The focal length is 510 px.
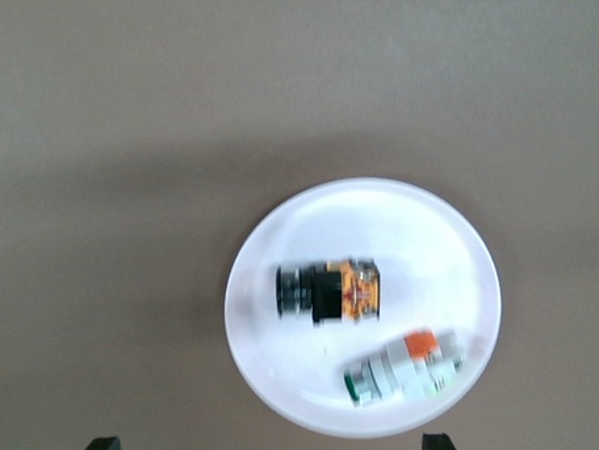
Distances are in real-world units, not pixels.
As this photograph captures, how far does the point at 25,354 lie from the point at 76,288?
7.0 cm

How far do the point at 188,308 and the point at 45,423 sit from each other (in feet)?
0.502

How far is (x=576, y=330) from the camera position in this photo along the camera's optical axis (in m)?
0.356

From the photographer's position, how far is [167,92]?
1.078 feet

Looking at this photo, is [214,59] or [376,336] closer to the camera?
[214,59]

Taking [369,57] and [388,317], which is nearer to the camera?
[369,57]

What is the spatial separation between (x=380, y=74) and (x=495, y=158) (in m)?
0.093

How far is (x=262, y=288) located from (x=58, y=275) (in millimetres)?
145

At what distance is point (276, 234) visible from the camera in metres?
0.341

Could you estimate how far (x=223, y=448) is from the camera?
1.266ft

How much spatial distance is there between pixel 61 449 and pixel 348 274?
271 mm

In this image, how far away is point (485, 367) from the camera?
0.365 metres

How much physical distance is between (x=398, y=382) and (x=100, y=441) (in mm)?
232

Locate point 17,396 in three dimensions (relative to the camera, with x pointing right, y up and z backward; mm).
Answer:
(-216, -131, -381)

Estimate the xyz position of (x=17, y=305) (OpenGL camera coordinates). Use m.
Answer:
(-0.204, -0.059, -0.364)

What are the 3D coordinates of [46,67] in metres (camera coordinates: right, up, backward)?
(-0.159, 0.099, -0.327)

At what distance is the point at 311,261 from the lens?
0.347 metres

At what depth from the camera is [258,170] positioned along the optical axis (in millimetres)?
338

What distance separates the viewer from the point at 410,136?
330 mm

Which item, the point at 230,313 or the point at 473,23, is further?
the point at 230,313

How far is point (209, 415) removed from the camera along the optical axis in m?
0.380
